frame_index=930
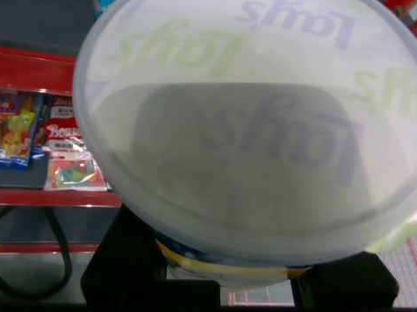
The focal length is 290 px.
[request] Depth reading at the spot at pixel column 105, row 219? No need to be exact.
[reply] 0.99 m.
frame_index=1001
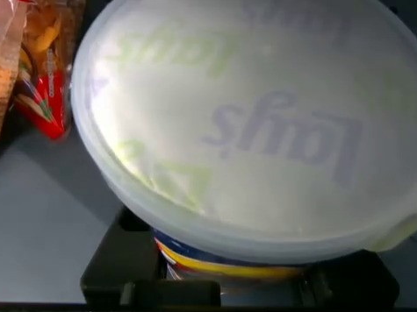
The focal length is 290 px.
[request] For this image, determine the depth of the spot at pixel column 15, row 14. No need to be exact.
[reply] 0.21 m.
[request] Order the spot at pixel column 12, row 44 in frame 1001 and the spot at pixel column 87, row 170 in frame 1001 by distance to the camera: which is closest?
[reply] The spot at pixel column 12, row 44 in frame 1001.
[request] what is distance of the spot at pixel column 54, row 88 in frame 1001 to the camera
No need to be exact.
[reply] 0.28 m.
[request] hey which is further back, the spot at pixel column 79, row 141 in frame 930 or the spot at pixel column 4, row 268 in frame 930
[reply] The spot at pixel column 4, row 268 in frame 930.
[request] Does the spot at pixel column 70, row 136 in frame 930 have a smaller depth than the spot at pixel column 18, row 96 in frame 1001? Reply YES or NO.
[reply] NO.
